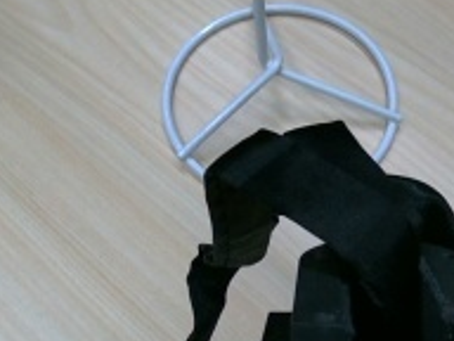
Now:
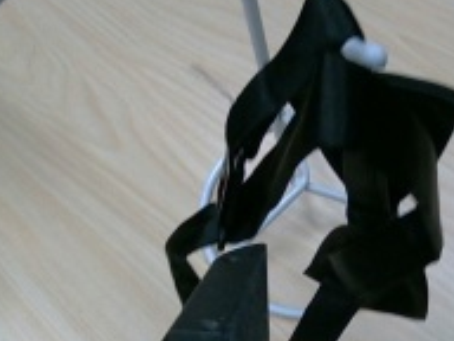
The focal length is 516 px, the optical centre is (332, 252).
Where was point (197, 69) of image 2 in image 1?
out of view
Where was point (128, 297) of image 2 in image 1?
[85, 180]
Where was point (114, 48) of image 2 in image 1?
out of view
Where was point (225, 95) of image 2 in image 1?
out of view
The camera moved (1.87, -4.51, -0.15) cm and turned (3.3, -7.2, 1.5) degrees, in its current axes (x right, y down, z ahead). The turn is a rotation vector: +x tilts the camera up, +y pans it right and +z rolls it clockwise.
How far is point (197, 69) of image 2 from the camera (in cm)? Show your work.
In image 1: out of view, so can't triangulate
Depth by eye ≈ 35.9 cm
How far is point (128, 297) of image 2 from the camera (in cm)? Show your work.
In image 1: (85, 180)
Lens distortion: small
Without the rotation = (85, 180) rotated by (-3.3, 7.2, -1.5) degrees = (160, 218)
Shift in y = 218 − 297 = -79 px
Pixels from centre = 218 − 252 = -34 px
Depth = (focal length × move down − pixels from centre × move ahead) ÷ shift = (516 × (-4.51) − (-34) × (-0.15)) ÷ (-79) = (-2327.16 − 5.1) ÷ (-79) = -2332.26 ÷ (-79) = 29.5 cm
